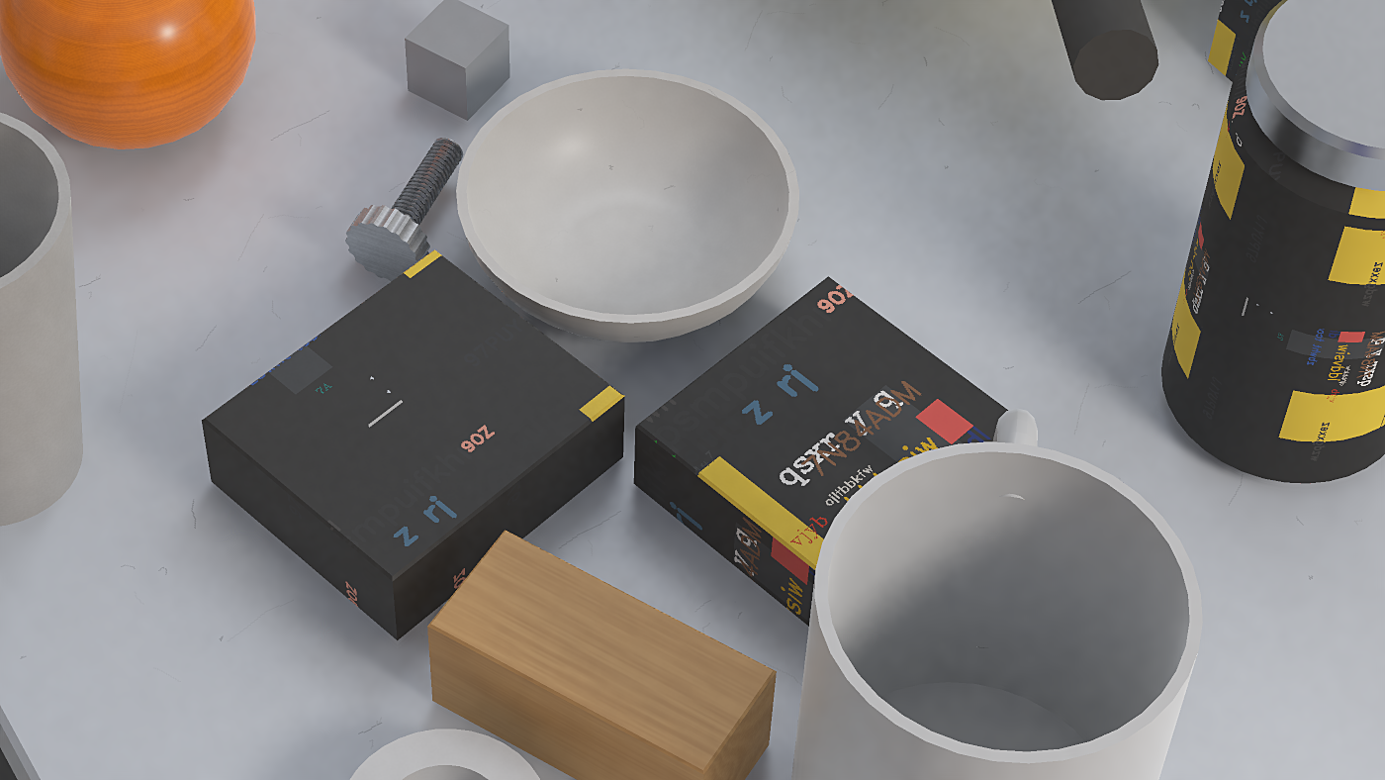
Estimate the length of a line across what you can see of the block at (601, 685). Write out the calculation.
Real size: about 9.0 cm
Endpoints: (445, 604), (754, 765)
Size in pixels = sqrt((754 - 445)^2 + (765 - 604)^2) = 348 px
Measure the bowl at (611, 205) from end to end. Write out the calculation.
Real size: about 9.9 cm
Endpoints: (457, 205), (797, 205)
Size in pixels = 797 - 457 = 340 px
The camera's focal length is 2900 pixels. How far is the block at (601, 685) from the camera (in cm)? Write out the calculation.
Distance from the camera = focal length * real size / size in pixels = 2900 * 9.0 / 348 = 75.0 cm
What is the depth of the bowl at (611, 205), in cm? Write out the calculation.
Distance from the camera = focal length * real size / size in pixels = 2900 * 9.9 / 340 = 84.4 cm
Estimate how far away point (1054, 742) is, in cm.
76.5
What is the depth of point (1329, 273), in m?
0.75
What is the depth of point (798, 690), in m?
0.78
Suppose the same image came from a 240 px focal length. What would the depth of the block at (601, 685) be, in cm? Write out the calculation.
Distance from the camera = focal length * real size / size in pixels = 240 * 9.0 / 348 = 6.2 cm
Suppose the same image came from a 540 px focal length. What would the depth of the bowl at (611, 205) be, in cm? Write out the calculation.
Distance from the camera = focal length * real size / size in pixels = 540 * 9.9 / 340 = 15.7 cm
